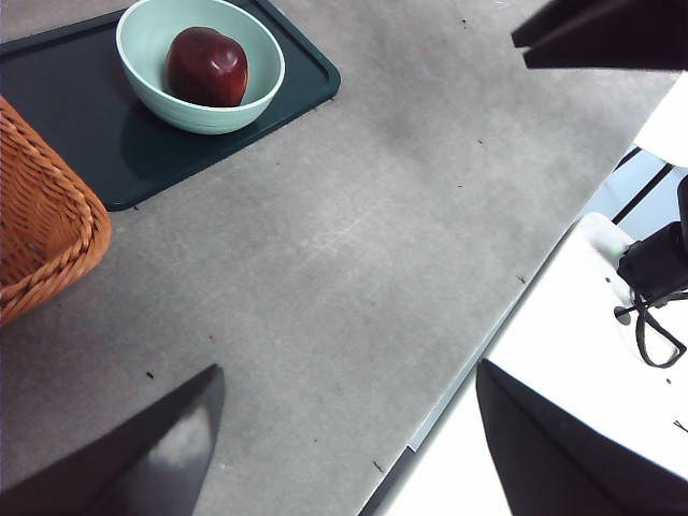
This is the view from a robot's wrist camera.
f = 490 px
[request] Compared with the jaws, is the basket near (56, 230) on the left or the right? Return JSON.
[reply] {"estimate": "left"}
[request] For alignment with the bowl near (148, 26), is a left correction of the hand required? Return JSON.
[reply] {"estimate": true}
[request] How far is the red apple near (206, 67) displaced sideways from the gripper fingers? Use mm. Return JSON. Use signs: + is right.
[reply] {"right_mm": -109}
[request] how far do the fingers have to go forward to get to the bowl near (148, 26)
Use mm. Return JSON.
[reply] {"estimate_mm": 311}
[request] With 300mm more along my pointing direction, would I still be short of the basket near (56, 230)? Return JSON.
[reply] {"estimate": false}
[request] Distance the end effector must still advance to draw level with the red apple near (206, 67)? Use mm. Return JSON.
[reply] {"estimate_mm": 285}
